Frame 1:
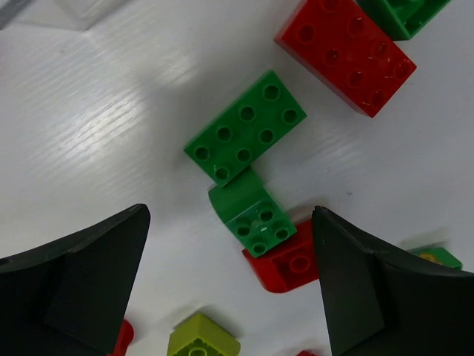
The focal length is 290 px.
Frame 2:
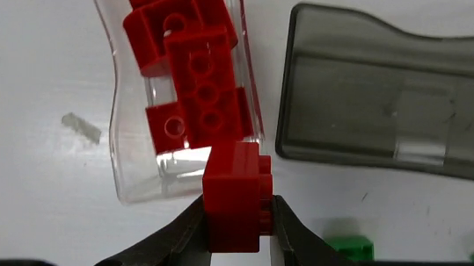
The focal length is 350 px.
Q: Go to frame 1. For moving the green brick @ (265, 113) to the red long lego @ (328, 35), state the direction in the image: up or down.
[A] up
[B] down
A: A
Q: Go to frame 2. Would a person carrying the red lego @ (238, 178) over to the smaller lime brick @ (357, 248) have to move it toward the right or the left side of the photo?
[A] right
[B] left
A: A
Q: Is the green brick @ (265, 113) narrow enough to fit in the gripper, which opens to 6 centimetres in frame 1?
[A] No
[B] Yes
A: B
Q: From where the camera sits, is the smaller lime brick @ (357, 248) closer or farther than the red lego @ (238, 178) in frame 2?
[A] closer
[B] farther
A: B
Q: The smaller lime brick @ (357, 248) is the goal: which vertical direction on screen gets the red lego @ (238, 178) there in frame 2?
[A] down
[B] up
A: A
